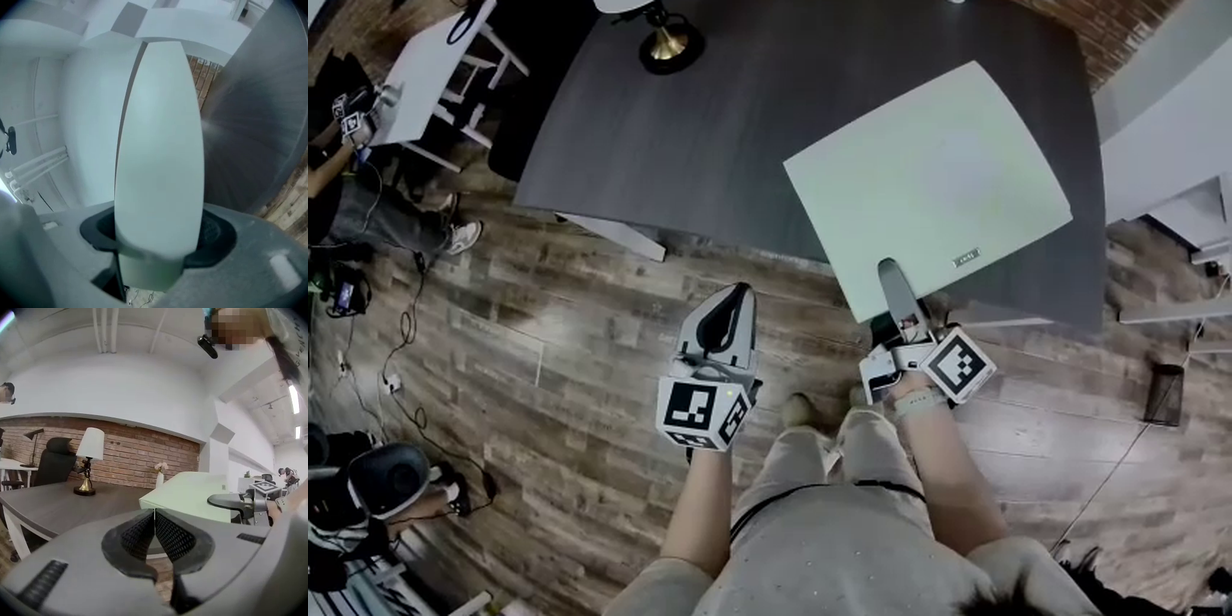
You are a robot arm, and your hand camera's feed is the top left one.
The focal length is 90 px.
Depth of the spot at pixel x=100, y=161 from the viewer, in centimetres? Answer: The camera is 126.5 cm from the spot at pixel x=100, y=161.
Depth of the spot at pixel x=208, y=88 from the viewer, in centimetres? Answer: The camera is 58.9 cm from the spot at pixel x=208, y=88.
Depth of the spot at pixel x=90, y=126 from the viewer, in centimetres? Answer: The camera is 108.9 cm from the spot at pixel x=90, y=126.
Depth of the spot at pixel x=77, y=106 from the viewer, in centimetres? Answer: The camera is 105.6 cm from the spot at pixel x=77, y=106.
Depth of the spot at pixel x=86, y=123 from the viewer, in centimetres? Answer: The camera is 110.0 cm from the spot at pixel x=86, y=123.
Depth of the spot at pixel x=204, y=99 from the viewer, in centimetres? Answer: The camera is 63.6 cm from the spot at pixel x=204, y=99.
